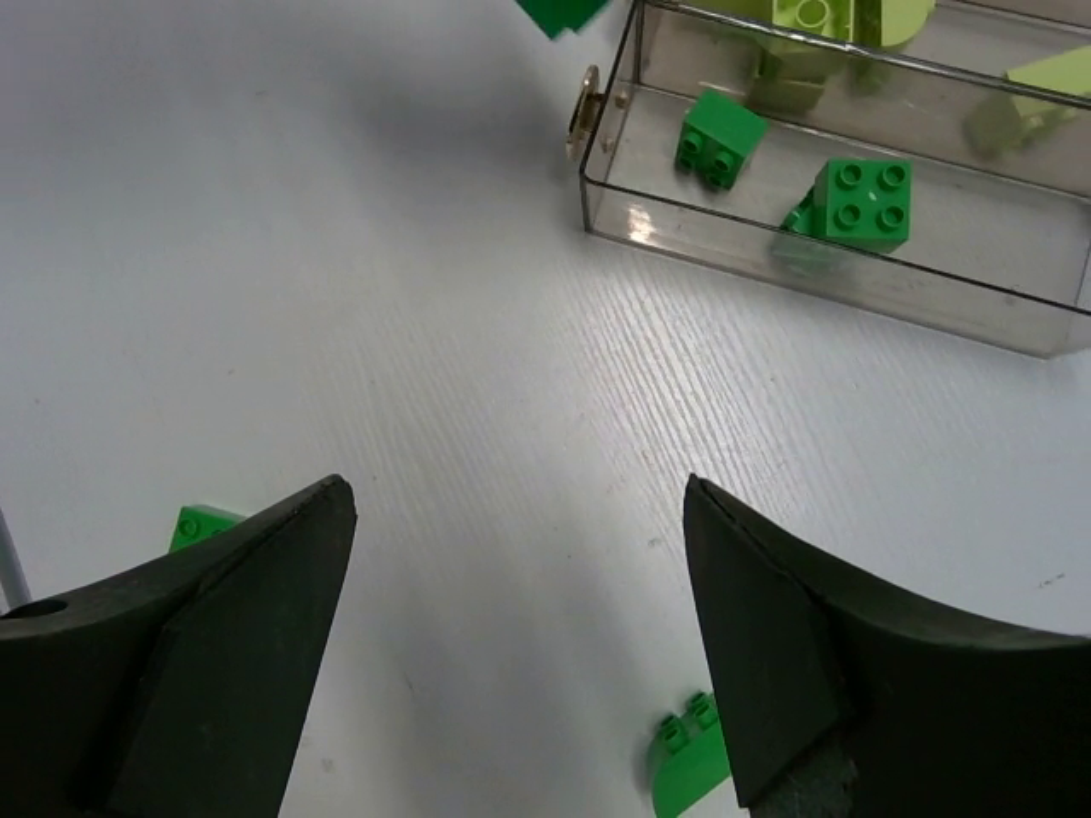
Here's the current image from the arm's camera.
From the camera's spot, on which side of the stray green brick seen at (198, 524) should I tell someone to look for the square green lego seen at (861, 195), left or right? right
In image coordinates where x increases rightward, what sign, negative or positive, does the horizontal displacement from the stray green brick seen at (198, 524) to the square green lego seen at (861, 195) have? positive
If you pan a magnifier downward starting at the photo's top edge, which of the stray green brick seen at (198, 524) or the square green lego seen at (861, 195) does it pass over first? the square green lego
